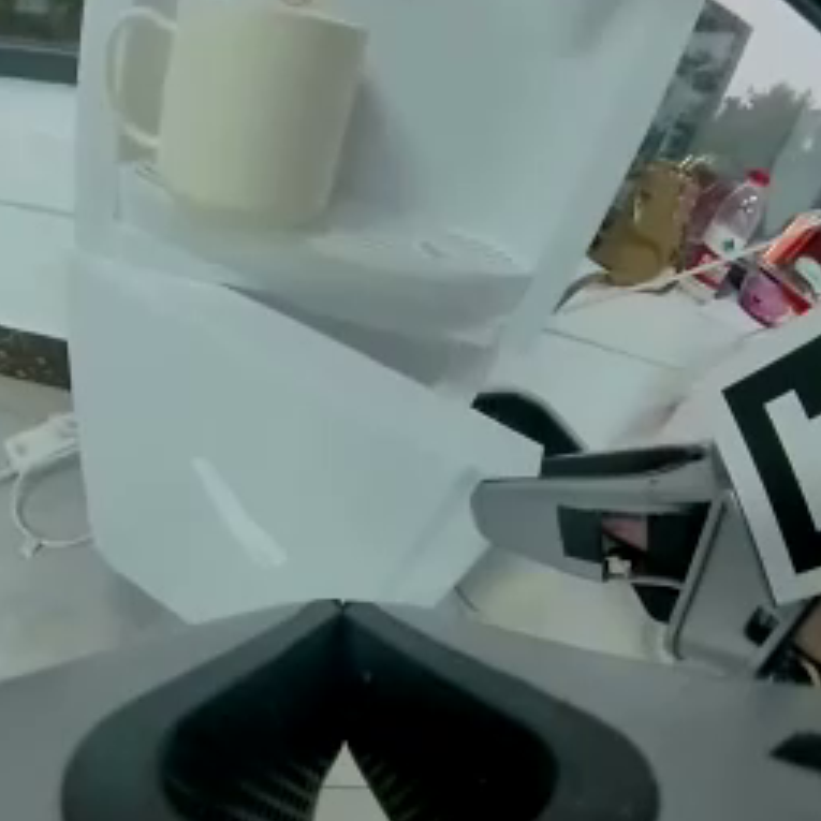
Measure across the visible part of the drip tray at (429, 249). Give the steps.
Actual size: about 23.6 cm
Opposite edges: (124, 216), (521, 300)
Size in the image = sqrt((521 - 124)^2 + (300 - 216)^2) = 406 px
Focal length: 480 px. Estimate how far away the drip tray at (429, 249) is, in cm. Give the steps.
Distance from the camera = focal length * actual size / size in the image = 480 * 23.6 / 406 = 27.9 cm
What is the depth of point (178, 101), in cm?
18.4
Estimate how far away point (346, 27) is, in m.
0.166
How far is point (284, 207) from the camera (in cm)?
20.9
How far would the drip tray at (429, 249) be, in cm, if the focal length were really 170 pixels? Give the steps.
Distance from the camera = focal length * actual size / size in the image = 170 * 23.6 / 406 = 9.9 cm
